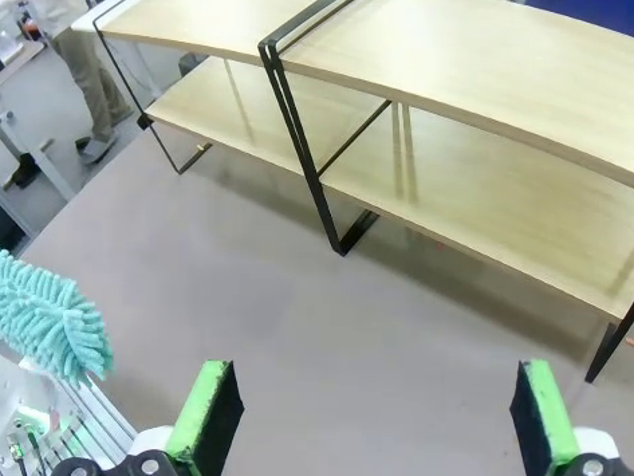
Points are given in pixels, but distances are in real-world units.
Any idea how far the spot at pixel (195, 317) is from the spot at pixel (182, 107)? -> 351 millimeters.
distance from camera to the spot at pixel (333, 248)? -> 733 millimeters.
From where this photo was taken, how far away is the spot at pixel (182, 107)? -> 791 millimeters.
